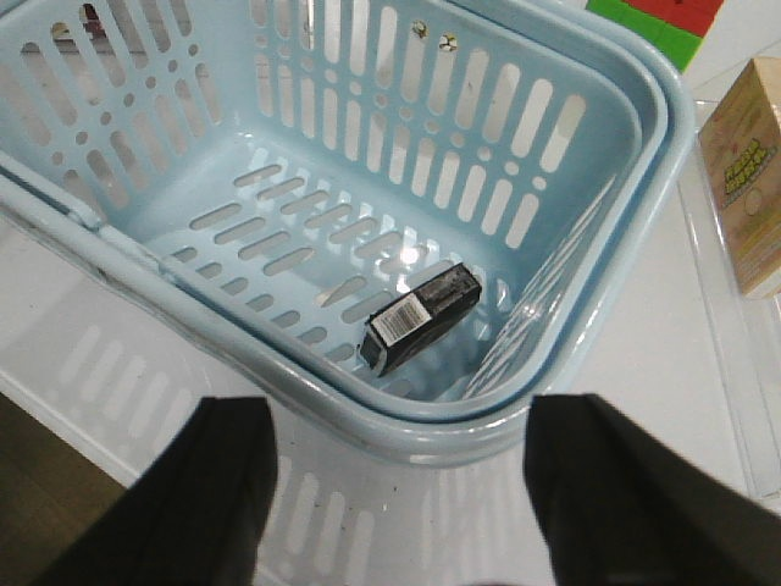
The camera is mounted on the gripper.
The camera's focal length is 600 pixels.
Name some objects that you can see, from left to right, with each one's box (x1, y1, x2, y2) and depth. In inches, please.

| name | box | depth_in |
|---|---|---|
| light blue plastic basket | [0, 0, 693, 463] | 17.8 |
| small black box | [360, 264, 482, 376] | 13.4 |
| clear plastic container | [678, 149, 781, 513] | 16.6 |
| brown cardboard box | [699, 57, 781, 298] | 17.3 |

